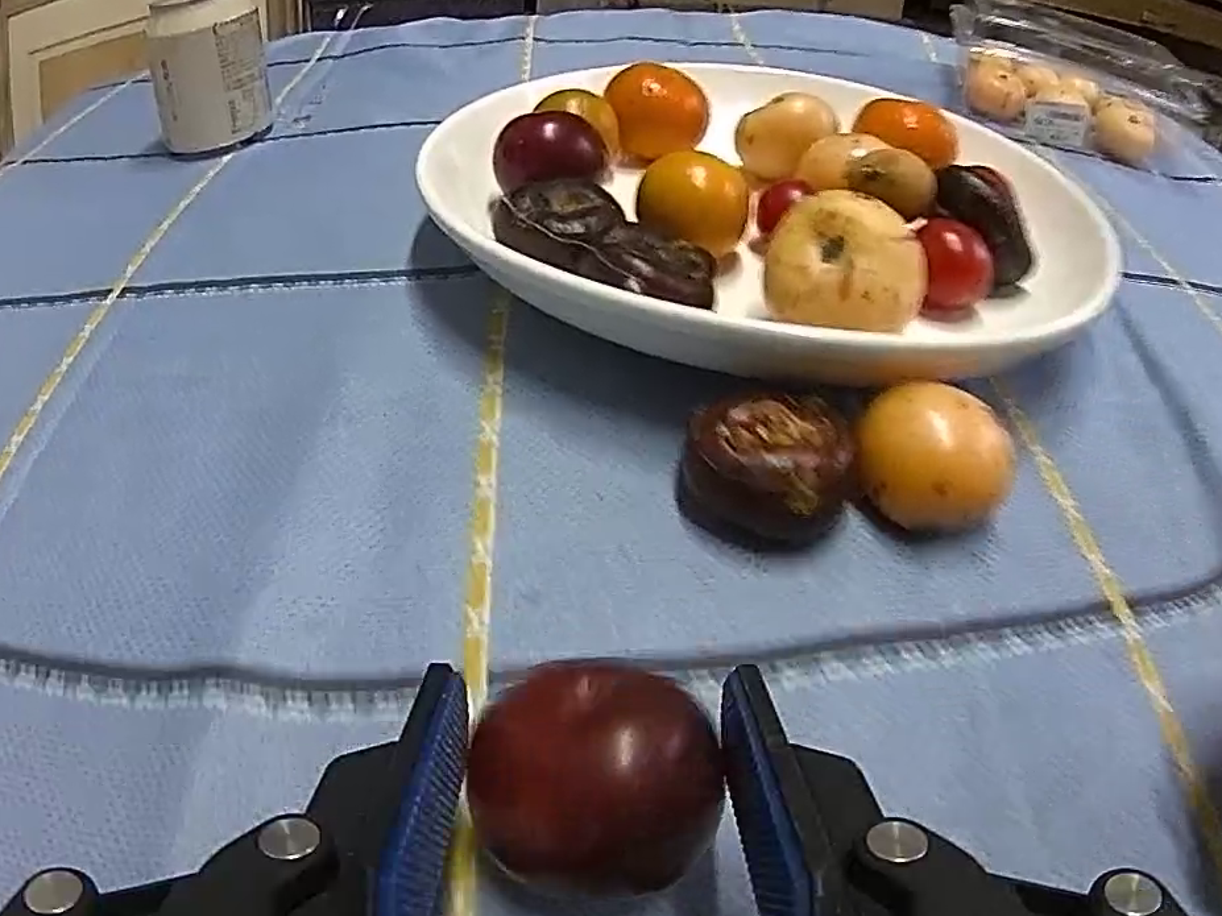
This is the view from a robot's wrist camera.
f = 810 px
Would you say the dark brown fruit at <770, 460> is wider than 1.7 cm?
a: No b: Yes
b
Along the camera's axes, how far is it from the white plate at <923, 353> to the dark brown fruit at <770, 460> in each of left/right, up/down and forward/back?
a: 4 cm to the right, 3 cm down, 0 cm back b: 4 cm to the right, 3 cm up, 0 cm back c: 4 cm to the left, 3 cm up, 0 cm back d: 4 cm to the left, 3 cm down, 0 cm back
d
